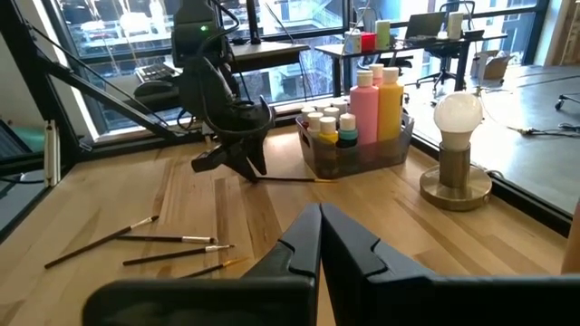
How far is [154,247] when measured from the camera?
398 millimetres

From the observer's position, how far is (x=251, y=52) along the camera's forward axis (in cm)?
118.0

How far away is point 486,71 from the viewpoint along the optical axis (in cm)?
354.7

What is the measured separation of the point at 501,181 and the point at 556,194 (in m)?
1.79

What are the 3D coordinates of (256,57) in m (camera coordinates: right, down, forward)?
(-0.151, -0.407, 1.133)

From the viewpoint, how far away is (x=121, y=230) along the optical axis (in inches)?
16.89

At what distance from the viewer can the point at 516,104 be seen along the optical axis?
3134mm

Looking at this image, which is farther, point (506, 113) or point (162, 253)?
point (506, 113)

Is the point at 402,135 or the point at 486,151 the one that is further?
the point at 486,151

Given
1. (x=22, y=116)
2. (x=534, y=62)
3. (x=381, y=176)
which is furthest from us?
(x=534, y=62)

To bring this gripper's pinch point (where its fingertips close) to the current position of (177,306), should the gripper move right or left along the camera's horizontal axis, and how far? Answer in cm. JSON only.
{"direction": "left", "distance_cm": 2.5}

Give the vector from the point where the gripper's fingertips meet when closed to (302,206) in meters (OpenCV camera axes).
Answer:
(-0.001, 0.049, 0.344)

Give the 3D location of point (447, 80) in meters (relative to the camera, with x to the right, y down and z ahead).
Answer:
(1.875, -1.026, 3.626)

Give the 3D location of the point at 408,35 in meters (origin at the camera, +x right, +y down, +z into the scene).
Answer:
(0.992, -1.124, 2.586)

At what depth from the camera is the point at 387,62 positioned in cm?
311.1

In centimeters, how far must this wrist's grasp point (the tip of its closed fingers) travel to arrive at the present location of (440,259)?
29.4

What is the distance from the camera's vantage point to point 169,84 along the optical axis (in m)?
1.02

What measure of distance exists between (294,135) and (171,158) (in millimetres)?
288

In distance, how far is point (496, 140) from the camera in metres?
2.43

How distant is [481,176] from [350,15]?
359.6 centimetres

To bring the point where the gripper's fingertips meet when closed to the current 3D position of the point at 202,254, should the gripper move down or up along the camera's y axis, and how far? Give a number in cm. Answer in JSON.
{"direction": "down", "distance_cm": 10.0}

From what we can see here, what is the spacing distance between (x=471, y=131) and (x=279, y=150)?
376 mm

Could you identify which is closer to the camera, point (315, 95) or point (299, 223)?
point (299, 223)

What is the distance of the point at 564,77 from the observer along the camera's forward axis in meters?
3.75

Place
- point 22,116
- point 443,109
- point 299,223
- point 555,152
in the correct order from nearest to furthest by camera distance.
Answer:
point 299,223 → point 443,109 → point 555,152 → point 22,116

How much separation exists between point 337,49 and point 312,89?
119.8 centimetres

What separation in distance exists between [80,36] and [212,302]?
13.084ft
